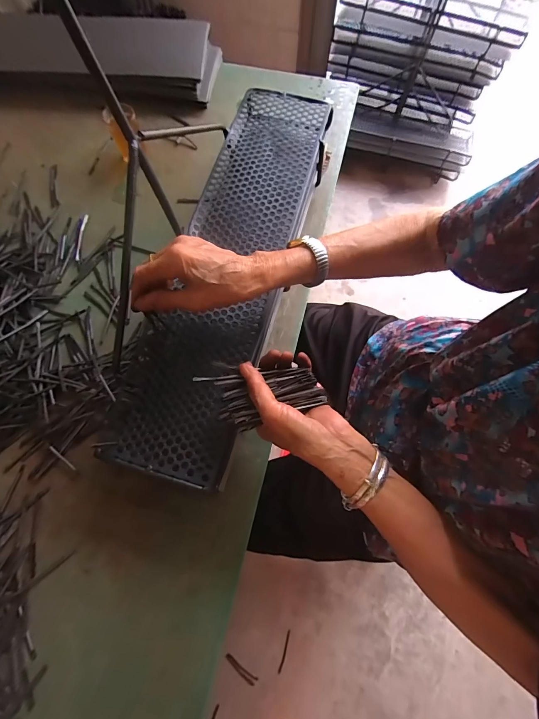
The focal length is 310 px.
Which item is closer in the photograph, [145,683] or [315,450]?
[315,450]

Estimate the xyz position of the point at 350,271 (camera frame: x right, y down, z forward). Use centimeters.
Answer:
(9.8, -10.6, 37.6)

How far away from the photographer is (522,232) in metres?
0.239

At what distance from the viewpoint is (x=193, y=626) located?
0.368 metres

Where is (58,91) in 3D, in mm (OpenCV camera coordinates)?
(-430, -546, 632)

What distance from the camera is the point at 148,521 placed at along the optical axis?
1.320 feet

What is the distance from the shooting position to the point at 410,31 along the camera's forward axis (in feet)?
3.777

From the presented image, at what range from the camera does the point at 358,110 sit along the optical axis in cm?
139.3

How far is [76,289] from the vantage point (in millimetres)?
509

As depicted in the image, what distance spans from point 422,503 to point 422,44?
5.297ft

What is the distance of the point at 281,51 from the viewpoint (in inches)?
54.16

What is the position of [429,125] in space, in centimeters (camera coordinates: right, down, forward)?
(67.4, -98.2, 130.4)

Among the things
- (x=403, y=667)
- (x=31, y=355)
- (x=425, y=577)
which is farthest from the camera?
(x=403, y=667)

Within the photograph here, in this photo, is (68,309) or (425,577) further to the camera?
(68,309)

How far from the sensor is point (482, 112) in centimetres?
129.1

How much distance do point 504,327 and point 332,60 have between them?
1.584 metres

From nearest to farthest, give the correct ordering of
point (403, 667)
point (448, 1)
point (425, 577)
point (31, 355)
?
point (425, 577), point (31, 355), point (403, 667), point (448, 1)

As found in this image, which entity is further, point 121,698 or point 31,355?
point 31,355

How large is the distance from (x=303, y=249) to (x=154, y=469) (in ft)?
0.955

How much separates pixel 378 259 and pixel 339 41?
4.722 feet

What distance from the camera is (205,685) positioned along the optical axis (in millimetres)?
350

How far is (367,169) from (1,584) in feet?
5.415

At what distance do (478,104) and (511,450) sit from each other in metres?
1.663
